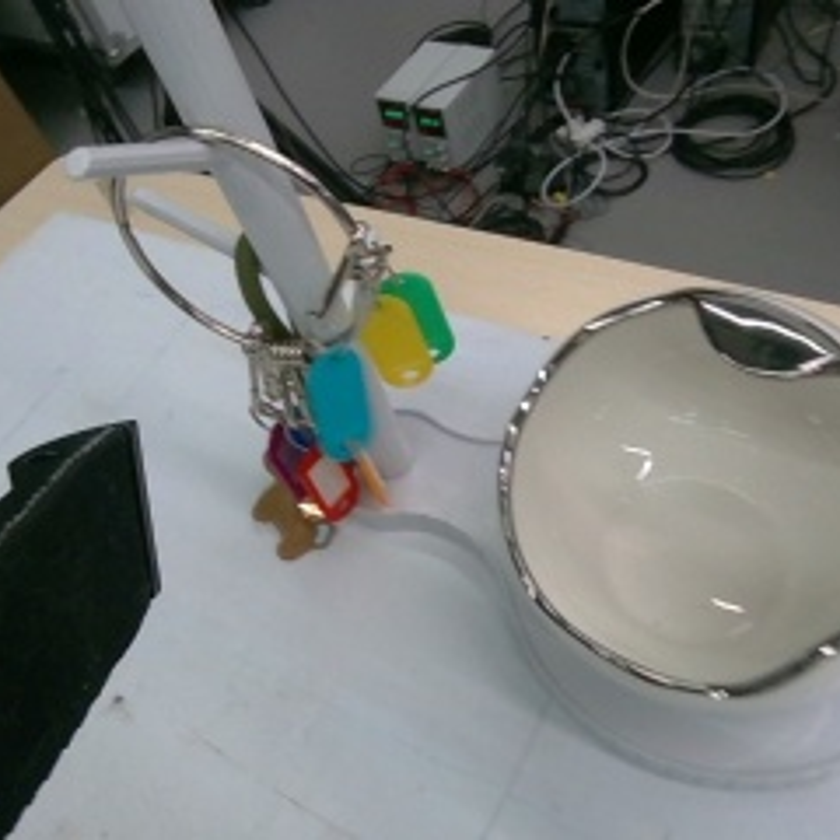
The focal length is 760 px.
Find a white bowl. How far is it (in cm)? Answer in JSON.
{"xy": [705, 428], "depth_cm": 28.2}
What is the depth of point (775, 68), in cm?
153.1
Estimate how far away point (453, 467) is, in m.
0.341
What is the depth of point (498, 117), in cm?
157.2
